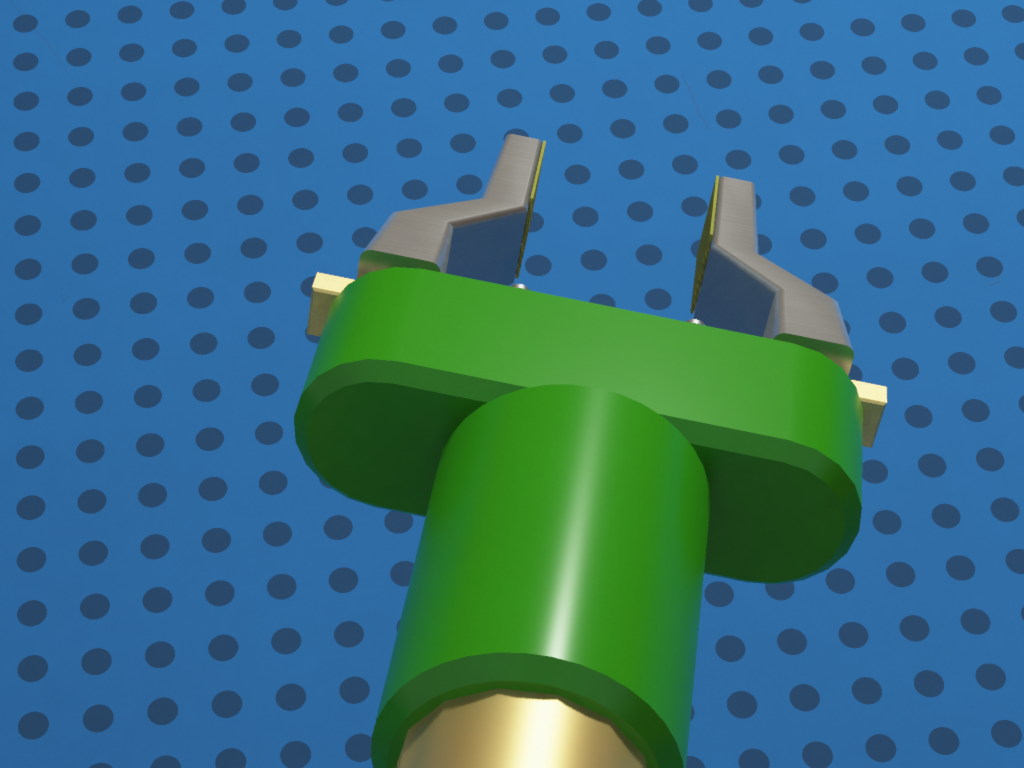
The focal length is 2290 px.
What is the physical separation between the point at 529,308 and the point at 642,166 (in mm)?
455

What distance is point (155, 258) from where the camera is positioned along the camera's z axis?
2.777 ft

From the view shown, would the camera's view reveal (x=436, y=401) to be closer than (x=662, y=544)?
No

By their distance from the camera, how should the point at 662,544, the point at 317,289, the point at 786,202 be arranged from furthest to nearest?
1. the point at 786,202
2. the point at 317,289
3. the point at 662,544

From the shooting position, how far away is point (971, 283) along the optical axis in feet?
2.769

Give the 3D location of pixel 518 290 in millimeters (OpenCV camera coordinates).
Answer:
(1, -18, 430)

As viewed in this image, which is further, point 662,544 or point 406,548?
point 406,548

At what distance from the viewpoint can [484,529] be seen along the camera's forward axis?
37.1 cm

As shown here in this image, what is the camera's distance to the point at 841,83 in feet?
2.951

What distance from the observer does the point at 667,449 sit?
1.295 ft

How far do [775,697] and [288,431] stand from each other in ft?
0.635

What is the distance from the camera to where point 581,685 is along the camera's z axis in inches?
13.55

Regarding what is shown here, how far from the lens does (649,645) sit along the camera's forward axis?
1.170 feet

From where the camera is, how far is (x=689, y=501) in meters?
0.392

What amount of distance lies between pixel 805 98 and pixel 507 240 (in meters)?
0.449

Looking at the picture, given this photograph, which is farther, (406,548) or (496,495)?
(406,548)

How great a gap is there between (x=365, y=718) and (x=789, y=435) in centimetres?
36.0

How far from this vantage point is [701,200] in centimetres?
86.5

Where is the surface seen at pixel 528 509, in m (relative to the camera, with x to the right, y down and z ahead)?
(0.003, 0.020, 0.372)

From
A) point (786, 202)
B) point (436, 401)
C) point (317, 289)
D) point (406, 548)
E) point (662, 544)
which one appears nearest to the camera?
point (662, 544)

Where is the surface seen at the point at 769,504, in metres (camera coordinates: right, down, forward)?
(0.046, 0.022, 0.413)

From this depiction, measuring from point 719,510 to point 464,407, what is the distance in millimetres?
50
